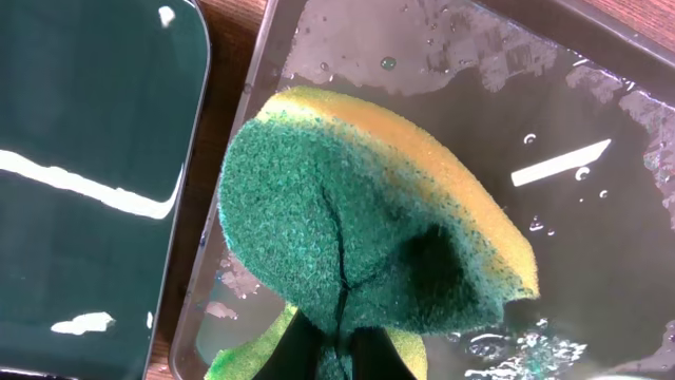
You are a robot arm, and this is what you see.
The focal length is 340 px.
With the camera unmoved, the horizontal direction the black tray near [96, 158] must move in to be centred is right.
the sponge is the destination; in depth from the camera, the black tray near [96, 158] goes closer
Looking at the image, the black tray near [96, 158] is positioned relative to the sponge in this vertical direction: up.
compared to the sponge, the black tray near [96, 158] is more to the left in this shot.
